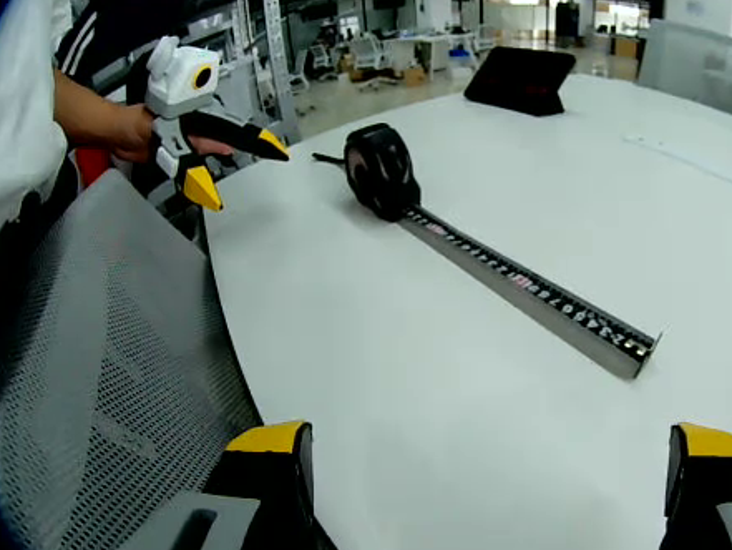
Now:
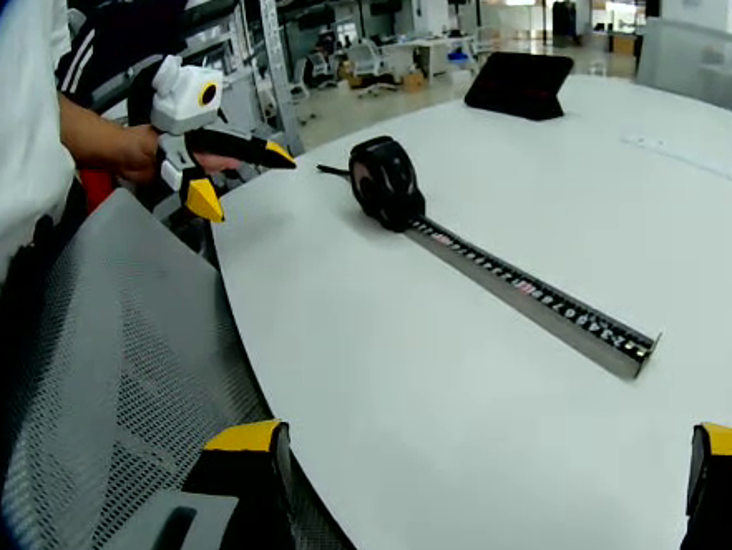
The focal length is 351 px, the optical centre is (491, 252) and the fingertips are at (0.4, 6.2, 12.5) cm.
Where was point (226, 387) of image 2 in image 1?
[210, 376]
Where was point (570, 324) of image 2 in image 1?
[567, 320]
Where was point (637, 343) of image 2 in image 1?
[637, 341]
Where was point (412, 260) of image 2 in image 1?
[408, 251]
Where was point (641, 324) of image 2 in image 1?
[641, 324]
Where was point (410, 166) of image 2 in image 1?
[406, 155]
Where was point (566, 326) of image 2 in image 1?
[564, 322]
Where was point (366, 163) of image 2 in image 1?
[361, 150]
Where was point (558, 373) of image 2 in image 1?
[554, 370]
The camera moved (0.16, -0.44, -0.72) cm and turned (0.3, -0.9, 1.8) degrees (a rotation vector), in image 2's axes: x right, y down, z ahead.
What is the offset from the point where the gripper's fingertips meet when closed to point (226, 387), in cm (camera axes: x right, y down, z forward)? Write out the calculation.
Same point in image 1: (210, 376)
Lens distortion: too large to triangulate
Estimated depth ≈ 19.8 cm
Right of the camera ≈ -20.3 cm
Down from the camera ≈ 10.4 cm
Offset = (right, down, depth) − fingertips = (-20.3, 10.4, 19.8) − (0.4, 6.2, 12.5) = (-20.7, 4.2, 7.3) cm
Between the fingers? no
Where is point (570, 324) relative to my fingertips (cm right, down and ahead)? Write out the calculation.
Same point in image 1: (567, 320)
Lens distortion: small
With the camera's turn undone = (567, 320) rotated by (-0.3, 0.9, -1.8) degrees = (575, 320)
Disparity in x = 575 − 570 = 5 px, too small to triangulate
Estimated depth ≈ 22.0 cm
Right of the camera ≈ 5.1 cm
Down from the camera ≈ 4.7 cm
Offset = (right, down, depth) − fingertips = (5.1, 4.7, 22.0) − (0.4, 6.2, 12.5) = (4.7, -1.5, 9.5) cm
Between the fingers? no
